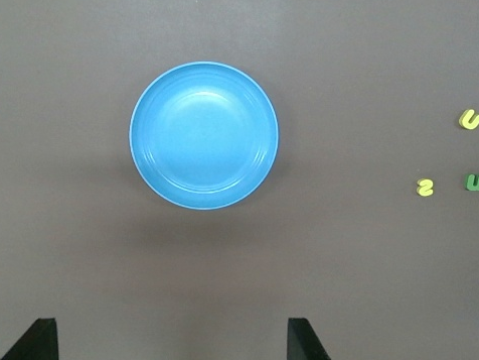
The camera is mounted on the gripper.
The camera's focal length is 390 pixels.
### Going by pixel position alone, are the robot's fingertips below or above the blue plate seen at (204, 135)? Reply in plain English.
The robot's fingertips appear below the blue plate seen at (204, 135) in the picture.

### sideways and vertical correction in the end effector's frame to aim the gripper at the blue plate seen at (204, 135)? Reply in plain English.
You'd move 1.8 cm to the right and 8.8 cm up.

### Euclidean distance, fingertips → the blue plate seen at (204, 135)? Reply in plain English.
Approximately 38.9 cm.

